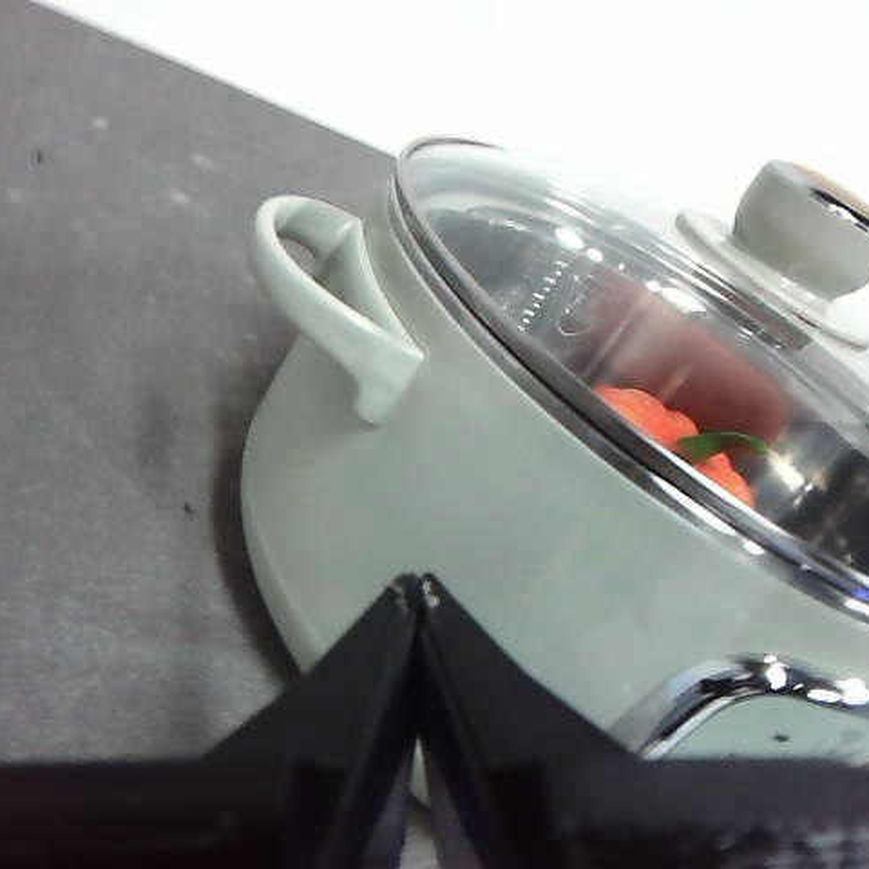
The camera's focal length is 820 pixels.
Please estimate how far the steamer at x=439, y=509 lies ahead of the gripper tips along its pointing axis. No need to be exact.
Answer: around 7 centimeters
